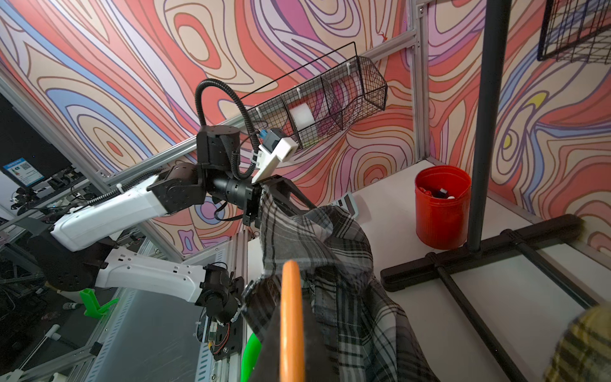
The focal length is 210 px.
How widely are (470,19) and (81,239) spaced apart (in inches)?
35.39

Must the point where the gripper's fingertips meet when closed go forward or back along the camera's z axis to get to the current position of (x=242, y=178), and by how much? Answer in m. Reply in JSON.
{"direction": "forward", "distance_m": 0.286}

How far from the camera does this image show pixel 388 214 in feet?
2.127

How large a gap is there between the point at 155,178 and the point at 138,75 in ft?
1.169

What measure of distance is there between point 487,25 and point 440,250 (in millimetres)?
429

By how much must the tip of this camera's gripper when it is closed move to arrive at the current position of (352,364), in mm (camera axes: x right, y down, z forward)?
(43, 74, 69)

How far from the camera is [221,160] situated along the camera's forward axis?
0.369 metres

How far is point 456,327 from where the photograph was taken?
394mm

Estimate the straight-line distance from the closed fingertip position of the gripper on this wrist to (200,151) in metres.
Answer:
0.337

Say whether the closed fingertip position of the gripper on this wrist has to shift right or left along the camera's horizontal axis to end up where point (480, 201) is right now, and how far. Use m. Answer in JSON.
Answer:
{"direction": "right", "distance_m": 0.328}

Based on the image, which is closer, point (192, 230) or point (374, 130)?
point (374, 130)

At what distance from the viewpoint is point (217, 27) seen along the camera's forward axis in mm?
541

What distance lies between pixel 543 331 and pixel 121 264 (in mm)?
767

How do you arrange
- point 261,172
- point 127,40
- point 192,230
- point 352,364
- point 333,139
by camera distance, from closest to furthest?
point 352,364 < point 261,172 < point 127,40 < point 333,139 < point 192,230

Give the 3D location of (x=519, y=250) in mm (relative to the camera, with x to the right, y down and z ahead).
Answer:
(452, 112, 429)

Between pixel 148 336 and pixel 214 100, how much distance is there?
2.229ft

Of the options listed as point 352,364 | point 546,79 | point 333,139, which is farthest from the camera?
point 333,139

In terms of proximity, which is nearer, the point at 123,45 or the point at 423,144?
the point at 123,45

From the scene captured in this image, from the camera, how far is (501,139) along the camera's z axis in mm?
528

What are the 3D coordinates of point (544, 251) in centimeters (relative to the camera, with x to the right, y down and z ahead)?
(50.6, 11.4, 43.2)

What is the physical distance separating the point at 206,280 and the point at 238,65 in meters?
0.529

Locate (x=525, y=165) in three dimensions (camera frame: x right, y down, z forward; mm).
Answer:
(535, -56, 494)

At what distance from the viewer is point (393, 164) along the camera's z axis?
2.727 ft

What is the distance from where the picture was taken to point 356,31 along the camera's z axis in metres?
0.600

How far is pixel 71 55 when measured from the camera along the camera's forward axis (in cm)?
51.6

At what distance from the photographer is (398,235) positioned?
22.87 inches

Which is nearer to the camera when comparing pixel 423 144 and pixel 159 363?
pixel 159 363
